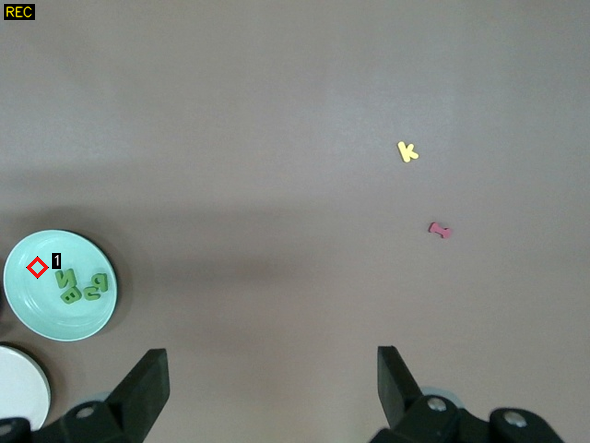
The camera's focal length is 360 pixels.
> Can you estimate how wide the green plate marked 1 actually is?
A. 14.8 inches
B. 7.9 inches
B
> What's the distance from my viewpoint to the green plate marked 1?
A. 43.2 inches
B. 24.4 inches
B
